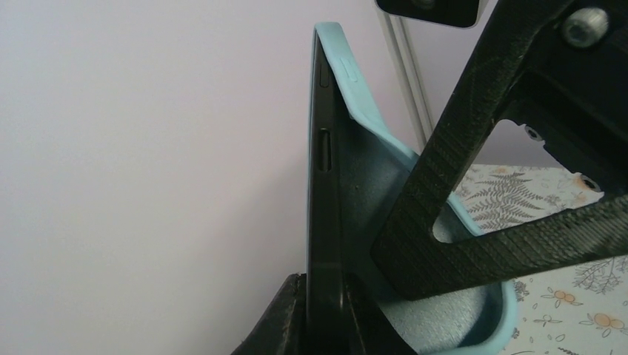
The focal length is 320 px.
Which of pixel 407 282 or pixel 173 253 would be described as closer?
pixel 407 282

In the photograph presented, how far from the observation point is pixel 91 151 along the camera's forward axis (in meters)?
0.279

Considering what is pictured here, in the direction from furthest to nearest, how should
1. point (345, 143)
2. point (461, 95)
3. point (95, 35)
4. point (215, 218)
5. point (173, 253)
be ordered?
point (215, 218) > point (173, 253) > point (95, 35) > point (345, 143) > point (461, 95)

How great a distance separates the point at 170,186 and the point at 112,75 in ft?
0.375

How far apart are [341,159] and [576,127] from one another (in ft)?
0.196

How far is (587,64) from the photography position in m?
0.067

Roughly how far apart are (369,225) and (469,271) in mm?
28

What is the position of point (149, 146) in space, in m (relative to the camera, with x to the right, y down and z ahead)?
(-0.161, -0.029, 0.310)

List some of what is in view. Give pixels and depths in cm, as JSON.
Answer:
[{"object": "shell", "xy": [386, 149], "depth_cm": 9.1}, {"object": "black phone", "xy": [324, 214], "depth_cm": 7.9}]

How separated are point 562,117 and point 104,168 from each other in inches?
12.84

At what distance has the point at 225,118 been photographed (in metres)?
0.361

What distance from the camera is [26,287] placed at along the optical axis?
257 millimetres

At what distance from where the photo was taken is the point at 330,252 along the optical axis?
0.243 feet

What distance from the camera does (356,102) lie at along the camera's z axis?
92 mm

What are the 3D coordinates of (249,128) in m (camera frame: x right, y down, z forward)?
(-0.079, -0.058, 0.383)

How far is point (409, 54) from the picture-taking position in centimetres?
56.3

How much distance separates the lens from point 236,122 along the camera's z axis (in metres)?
0.371

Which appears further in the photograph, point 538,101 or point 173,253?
point 173,253
